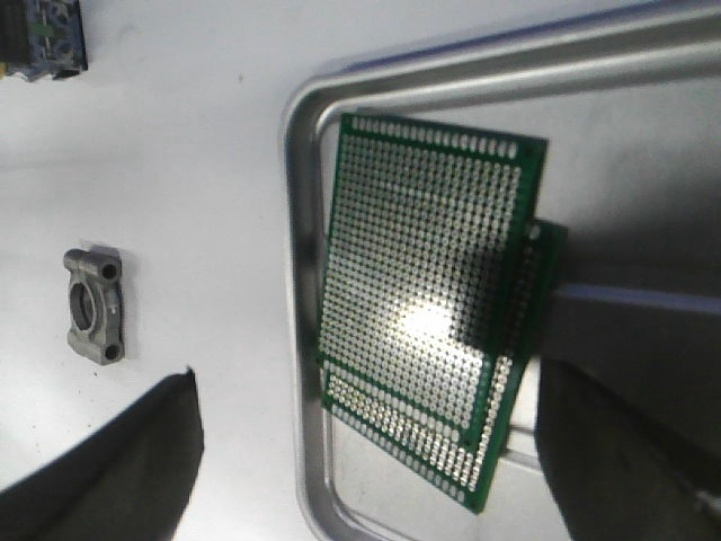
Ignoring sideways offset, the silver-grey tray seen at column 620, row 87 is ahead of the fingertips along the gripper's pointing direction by 2.2 centimetres.
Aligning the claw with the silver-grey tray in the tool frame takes 5.0 centimetres right and 6.3 centimetres up.
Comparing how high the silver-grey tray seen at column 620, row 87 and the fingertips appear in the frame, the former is higher.
